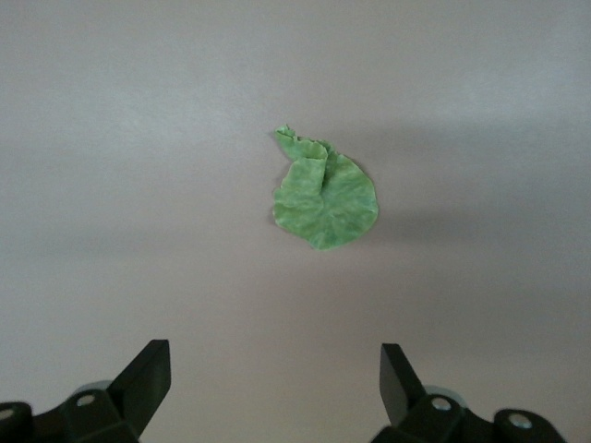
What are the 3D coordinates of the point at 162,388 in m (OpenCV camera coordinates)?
(-0.055, 0.066, 0.144)

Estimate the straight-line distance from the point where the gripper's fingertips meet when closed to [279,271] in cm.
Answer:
25.9

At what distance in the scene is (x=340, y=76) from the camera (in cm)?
36.7

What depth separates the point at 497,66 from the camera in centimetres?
36.2

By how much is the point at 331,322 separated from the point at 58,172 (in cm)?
35.9

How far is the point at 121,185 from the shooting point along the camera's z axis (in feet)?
1.309

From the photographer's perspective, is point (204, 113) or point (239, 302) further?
point (239, 302)

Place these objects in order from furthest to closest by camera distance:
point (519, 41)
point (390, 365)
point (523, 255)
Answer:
point (523, 255) > point (519, 41) > point (390, 365)

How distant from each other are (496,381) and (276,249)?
333mm

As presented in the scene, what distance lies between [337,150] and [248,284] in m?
0.187

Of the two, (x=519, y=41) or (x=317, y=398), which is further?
(x=317, y=398)

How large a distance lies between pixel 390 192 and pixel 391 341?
188 millimetres

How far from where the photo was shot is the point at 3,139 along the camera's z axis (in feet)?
1.272

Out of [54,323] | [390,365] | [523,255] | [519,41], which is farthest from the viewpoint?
[54,323]

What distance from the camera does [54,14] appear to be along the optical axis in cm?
35.6

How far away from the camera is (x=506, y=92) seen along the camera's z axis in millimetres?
369

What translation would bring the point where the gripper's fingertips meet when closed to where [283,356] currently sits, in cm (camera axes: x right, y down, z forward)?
(-0.9, 10.4, 28.8)

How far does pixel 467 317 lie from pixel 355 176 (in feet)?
0.740

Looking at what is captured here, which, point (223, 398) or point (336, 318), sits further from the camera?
point (223, 398)

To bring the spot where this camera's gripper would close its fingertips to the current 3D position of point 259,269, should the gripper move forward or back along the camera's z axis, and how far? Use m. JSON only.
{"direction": "forward", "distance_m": 0.259}

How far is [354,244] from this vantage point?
41.3 centimetres

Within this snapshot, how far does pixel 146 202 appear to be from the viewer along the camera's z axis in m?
0.404

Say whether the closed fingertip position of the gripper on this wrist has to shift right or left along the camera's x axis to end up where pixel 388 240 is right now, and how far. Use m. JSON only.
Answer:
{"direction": "right", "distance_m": 0.114}

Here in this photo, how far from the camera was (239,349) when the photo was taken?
45.0 cm

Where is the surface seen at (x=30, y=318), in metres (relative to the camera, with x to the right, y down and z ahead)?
(-0.335, 0.117, 0.444)

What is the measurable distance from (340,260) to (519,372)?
27.9 cm

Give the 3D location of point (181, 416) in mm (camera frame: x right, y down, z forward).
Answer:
(-158, 258, 478)
